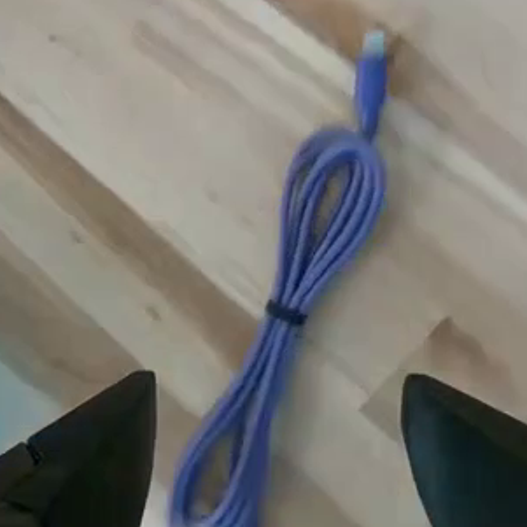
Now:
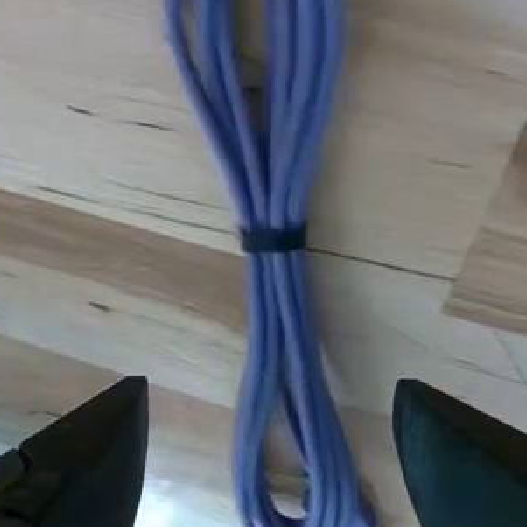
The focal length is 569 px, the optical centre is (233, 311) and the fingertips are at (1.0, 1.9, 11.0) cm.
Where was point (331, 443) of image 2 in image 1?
[254, 471]
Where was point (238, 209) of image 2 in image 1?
[275, 286]
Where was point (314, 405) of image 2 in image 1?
[256, 438]
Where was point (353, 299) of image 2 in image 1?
[310, 381]
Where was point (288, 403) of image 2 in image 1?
[238, 431]
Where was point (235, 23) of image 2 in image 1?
[320, 196]
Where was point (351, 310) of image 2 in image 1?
[306, 388]
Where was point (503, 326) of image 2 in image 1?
[390, 435]
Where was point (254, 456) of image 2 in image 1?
[195, 461]
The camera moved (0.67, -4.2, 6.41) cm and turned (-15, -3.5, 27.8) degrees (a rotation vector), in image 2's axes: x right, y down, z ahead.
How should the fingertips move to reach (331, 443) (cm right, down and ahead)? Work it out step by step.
Same point in image 1: (254, 471)
Lens distortion: small
With the camera's turn undone = (254, 471) rotated by (15, 3.5, -27.8) degrees = (322, 289)
Shift in y = 289 - 443 = -154 px
Pixels from centre = 289 - 311 = -22 px
Depth = (focal length * move down - pixels from centre * move ahead) / shift = (569 * (-4.2) - (-22) * 6.41) / (-154) = (-2389.8 - (-141.02)) / (-154) = -2248.78 / (-154) = 14.6 cm
Right of the camera = (x - centre x) * depth / focal length = (331 - 233) * 14.6 / 569 = 2.5 cm
Down from the camera = (y - centre y) * depth / focal length = (443 - 311) * 14.6 / 569 = 3.4 cm
Offset = (right, down, depth) - fingertips = (2.5, 3.4, 14.6) - (1.0, 1.9, 11.0) = (1.5, 1.5, 3.6) cm
If I closed now, would that point be between the fingertips? no
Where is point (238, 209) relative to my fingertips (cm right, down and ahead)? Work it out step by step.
Same point in image 1: (275, 286)
Lens distortion: small
With the camera's turn undone = (275, 286) rotated by (15, 3.5, -27.8) degrees = (258, 110)
Shift in y = 110 - 209 = -99 px
Pixels from centre = 110 - 311 = -201 px
Depth = (focal length * move down - pixels from centre * move ahead) / shift = (569 * (-4.2) - (-201) * 6.41) / (-99) = (-2389.8 - (-1288.41)) / (-99) = -1101.39 / (-99) = 11.1 cm
Right of the camera = (x - centre x) * depth / focal length = (238 - 233) * 11.1 / 569 = 0.1 cm
Down from the camera = (y - centre y) * depth / focal length = (209 - 311) * 11.1 / 569 = -2.0 cm
Offset = (right, down, depth) - fingertips = (0.1, -2.0, 11.1) - (1.0, 1.9, 11.0) = (-0.9, -3.9, 0.1) cm
If I closed now, would that point be between the fingertips? no
